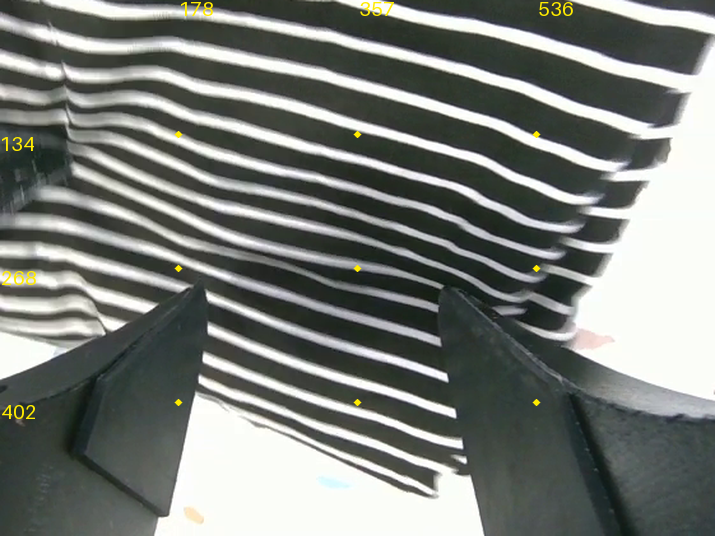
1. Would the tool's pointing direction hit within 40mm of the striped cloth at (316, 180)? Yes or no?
Yes.
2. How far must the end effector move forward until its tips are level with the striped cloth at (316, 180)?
About 25mm.
